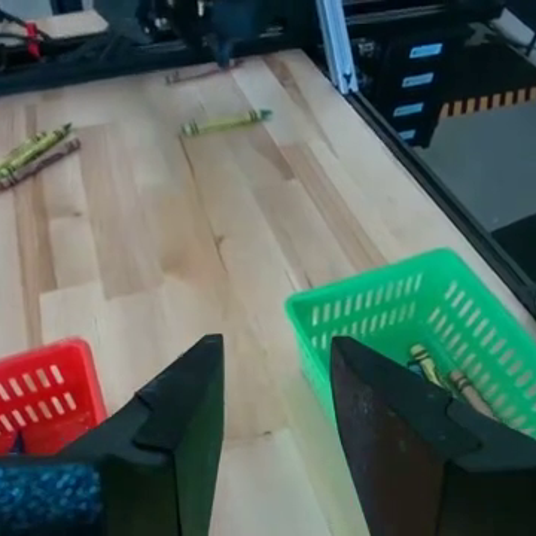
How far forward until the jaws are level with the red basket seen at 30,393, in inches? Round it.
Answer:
5 inches.
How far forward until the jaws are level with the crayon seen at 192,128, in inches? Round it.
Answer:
15 inches.
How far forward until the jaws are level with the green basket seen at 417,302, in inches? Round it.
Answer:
7 inches.
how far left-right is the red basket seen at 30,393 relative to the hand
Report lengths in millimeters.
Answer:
Left by 119 millimeters.
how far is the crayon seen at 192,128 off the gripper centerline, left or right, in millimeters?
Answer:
Left by 52 millimeters.
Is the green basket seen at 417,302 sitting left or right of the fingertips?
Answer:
Right.
